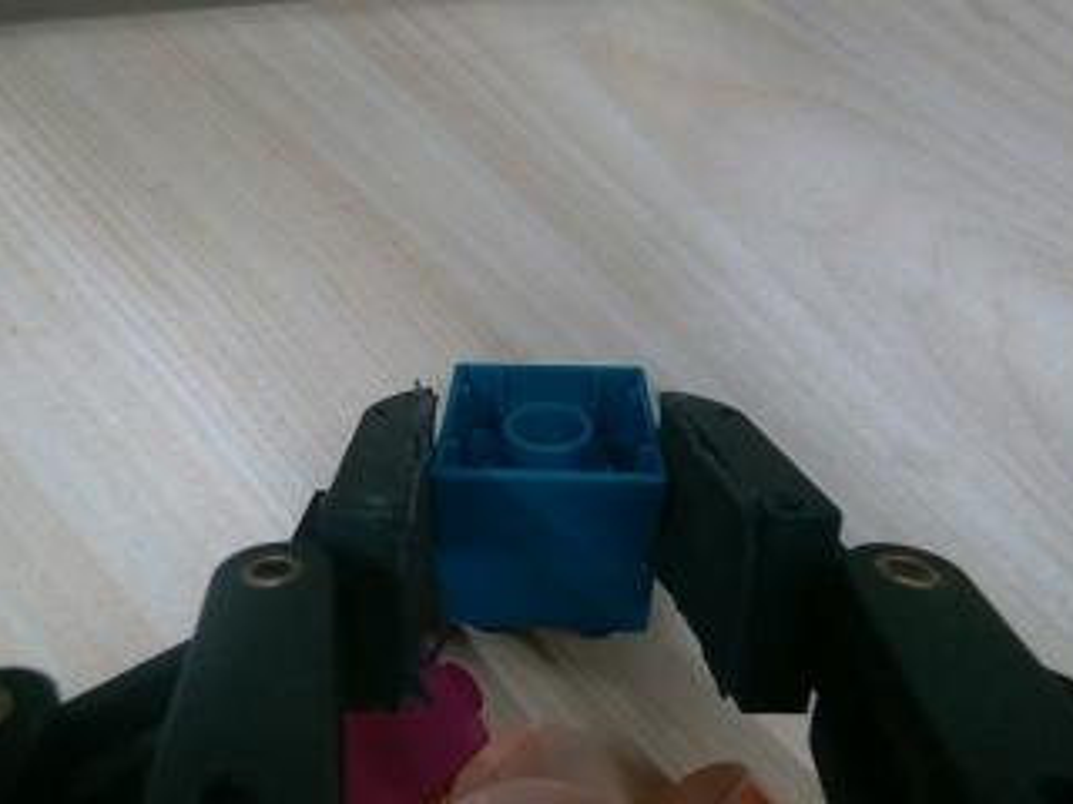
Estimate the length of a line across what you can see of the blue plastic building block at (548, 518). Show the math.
Physical span ≈ 3.5 cm
Opposite edges: (546, 627), (552, 366)
Apparent span = √((552 - 546)² + (627 - 366)²) = 261 px
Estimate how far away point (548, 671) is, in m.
0.121
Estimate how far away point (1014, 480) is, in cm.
12.2
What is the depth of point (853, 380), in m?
0.128
